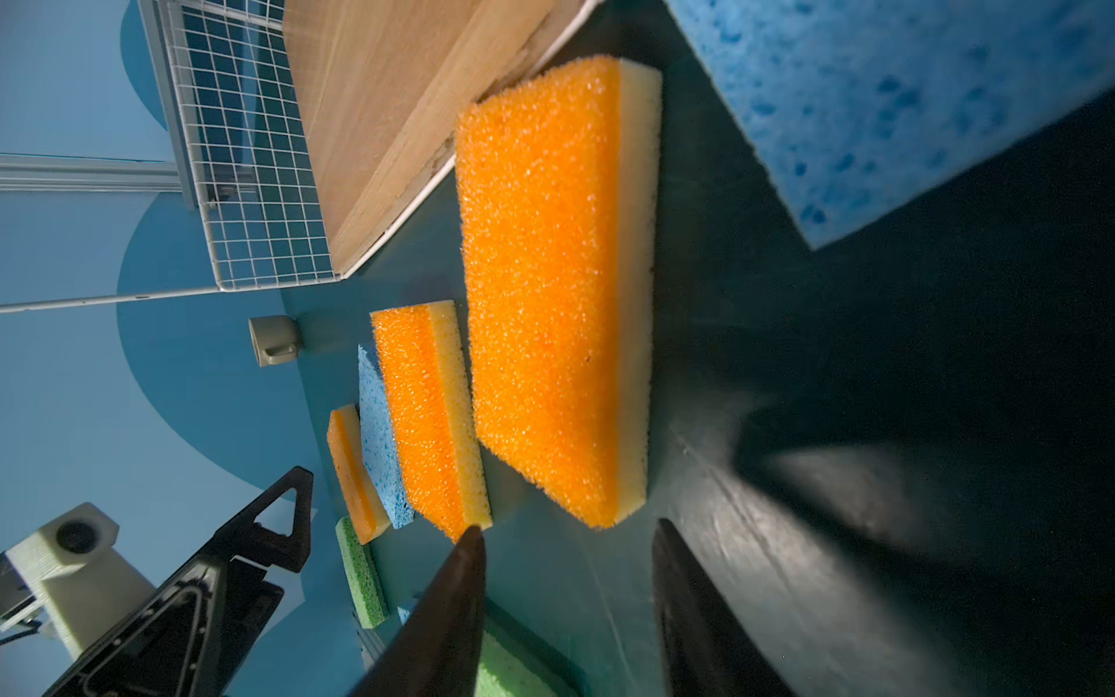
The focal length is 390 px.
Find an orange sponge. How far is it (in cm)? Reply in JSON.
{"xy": [542, 290], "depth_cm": 11.0}
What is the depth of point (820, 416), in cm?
8.4
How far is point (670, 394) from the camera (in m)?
0.111
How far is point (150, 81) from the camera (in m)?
0.491
